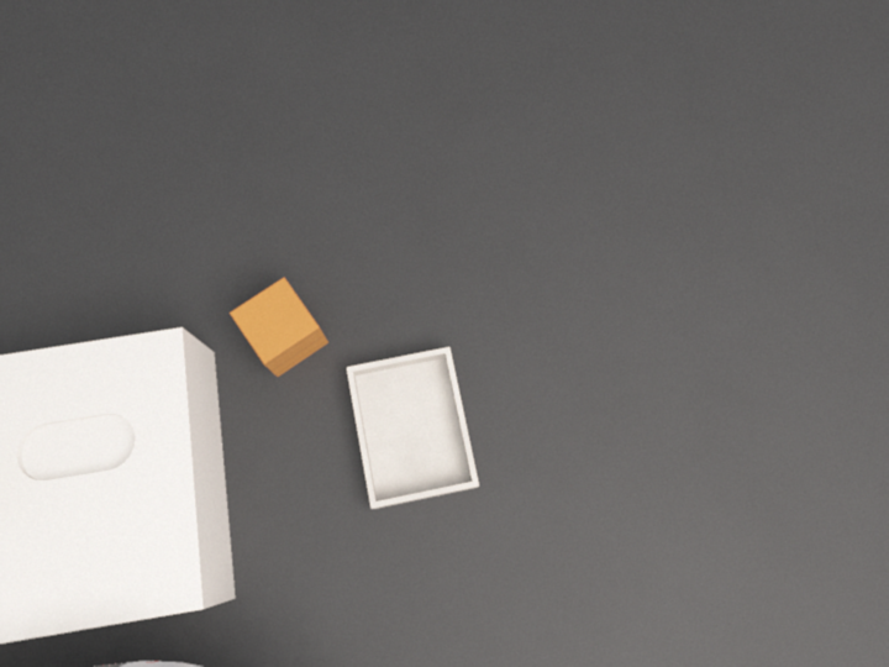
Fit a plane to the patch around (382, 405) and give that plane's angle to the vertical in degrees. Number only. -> 90
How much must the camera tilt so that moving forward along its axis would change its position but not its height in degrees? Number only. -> 75
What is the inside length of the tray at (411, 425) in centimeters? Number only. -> 7
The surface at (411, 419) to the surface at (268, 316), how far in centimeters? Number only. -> 10
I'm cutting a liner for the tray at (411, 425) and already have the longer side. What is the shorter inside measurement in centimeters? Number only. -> 5
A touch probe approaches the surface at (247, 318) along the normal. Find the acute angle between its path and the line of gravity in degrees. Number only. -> 0
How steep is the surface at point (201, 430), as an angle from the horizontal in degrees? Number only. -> 90
